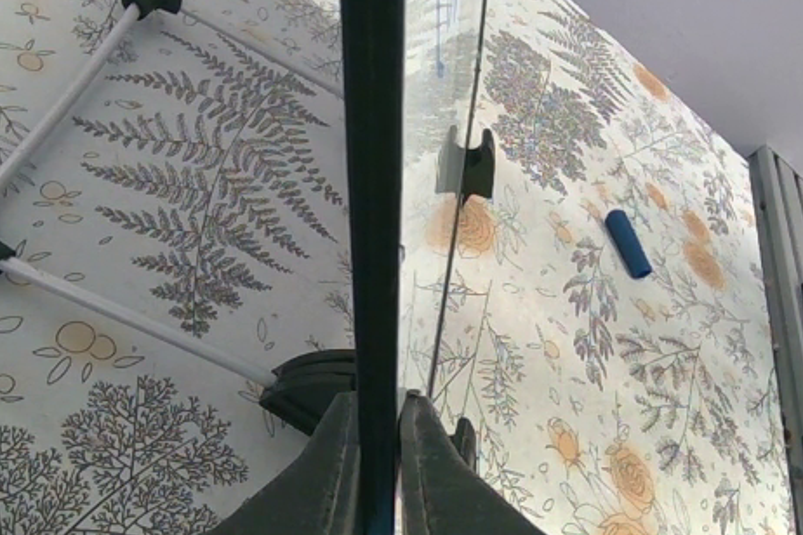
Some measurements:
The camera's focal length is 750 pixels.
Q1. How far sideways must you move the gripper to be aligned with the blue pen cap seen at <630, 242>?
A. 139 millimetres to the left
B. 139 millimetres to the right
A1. B. 139 millimetres to the right

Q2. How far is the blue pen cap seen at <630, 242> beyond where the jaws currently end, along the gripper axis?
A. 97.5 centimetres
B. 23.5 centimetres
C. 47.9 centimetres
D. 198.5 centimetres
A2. B. 23.5 centimetres

